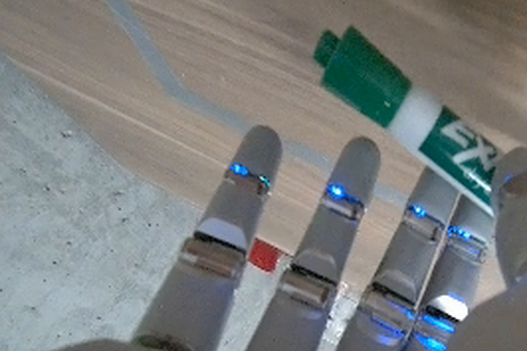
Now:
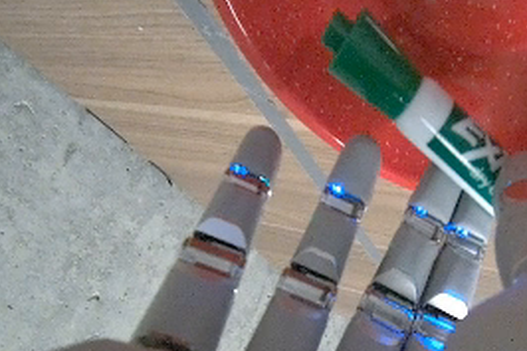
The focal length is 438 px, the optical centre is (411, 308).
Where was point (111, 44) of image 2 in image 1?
out of view
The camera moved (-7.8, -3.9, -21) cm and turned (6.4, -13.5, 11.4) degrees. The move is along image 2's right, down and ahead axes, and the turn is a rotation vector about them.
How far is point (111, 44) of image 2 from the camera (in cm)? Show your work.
Match in image 1: out of view, so can't triangulate
Estimated depth ≈ 29.1 cm
